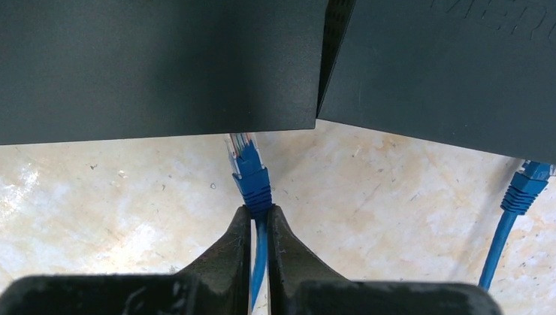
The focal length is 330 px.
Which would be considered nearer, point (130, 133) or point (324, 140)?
point (130, 133)

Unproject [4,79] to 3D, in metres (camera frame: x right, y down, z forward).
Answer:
(-0.081, -0.023, 0.094)

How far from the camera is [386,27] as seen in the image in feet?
0.353

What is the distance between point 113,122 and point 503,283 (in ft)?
0.906

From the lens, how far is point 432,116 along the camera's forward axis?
127 mm

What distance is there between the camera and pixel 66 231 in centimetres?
15.1

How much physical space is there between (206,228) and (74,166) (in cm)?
6.7

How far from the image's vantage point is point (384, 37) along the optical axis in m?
0.109

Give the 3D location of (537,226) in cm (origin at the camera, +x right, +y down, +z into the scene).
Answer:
(16.9, 4.5, 21.2)

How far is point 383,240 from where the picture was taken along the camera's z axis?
0.631 ft

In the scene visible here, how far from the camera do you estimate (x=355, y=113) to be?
0.120m

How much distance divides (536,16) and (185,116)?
0.126 meters

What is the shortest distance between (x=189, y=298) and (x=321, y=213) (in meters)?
0.145

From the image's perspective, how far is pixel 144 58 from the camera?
0.322ft

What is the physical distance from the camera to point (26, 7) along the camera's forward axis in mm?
86

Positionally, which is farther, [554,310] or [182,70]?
[554,310]

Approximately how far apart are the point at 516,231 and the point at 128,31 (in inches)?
9.65

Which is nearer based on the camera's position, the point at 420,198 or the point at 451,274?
the point at 420,198

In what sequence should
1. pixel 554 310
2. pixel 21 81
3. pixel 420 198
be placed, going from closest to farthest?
pixel 21 81 < pixel 420 198 < pixel 554 310

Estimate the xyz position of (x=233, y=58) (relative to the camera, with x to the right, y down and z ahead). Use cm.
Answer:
(-1.4, -3.1, 10.3)

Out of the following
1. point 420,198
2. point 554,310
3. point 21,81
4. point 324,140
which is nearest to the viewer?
point 21,81

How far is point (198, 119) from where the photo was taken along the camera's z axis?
11.0 centimetres

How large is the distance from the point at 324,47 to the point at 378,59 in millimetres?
19
